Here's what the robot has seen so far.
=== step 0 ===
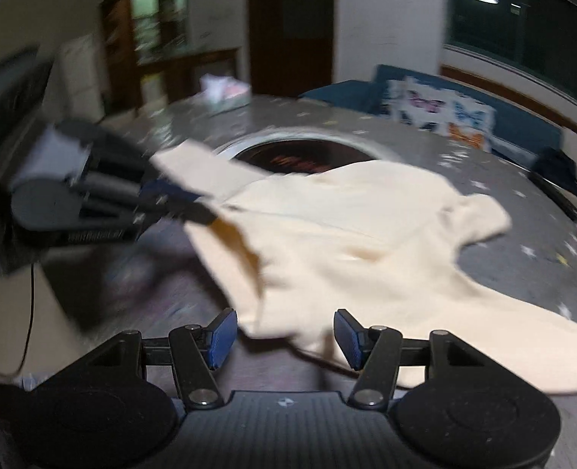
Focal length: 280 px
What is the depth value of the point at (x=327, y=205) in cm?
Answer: 30.9 cm
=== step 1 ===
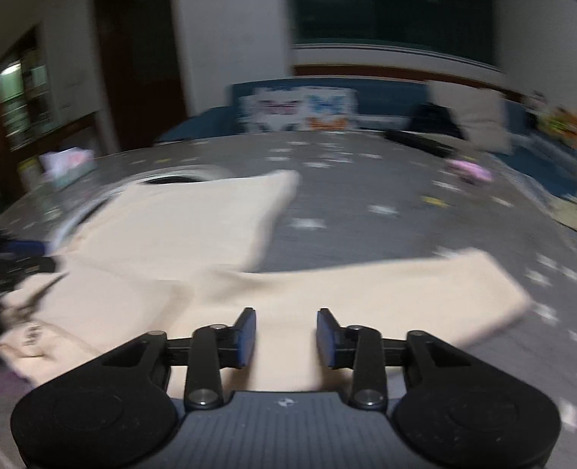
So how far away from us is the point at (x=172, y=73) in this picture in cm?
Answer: 192.8 cm
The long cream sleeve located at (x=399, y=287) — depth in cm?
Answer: 17.5 cm
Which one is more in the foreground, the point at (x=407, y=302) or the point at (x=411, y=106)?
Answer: The point at (x=407, y=302)
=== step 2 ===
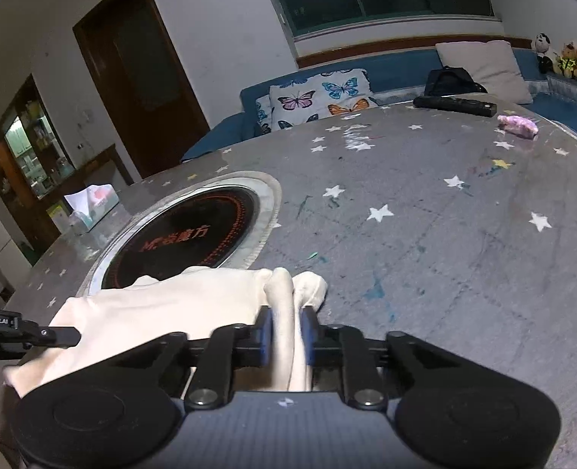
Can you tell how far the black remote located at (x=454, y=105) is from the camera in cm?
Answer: 38.9 cm
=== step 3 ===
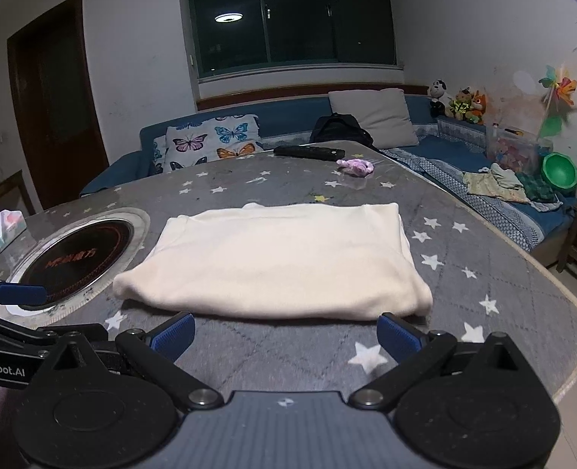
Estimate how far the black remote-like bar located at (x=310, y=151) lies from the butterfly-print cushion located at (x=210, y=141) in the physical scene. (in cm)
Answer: 116.0 cm
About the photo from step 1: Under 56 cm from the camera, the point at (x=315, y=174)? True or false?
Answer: True
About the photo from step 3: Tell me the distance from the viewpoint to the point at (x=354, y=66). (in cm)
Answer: 235.4 cm
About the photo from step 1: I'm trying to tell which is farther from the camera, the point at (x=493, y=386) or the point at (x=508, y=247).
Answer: The point at (x=508, y=247)
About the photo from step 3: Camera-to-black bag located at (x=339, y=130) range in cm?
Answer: 171.2 cm
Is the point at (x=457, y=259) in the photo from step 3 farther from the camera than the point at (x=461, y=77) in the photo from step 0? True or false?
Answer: False
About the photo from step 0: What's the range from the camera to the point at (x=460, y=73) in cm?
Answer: 153.4 cm
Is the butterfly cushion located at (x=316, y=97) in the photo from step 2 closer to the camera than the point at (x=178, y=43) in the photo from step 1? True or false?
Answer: True
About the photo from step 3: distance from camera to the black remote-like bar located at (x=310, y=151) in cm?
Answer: 57.8 cm
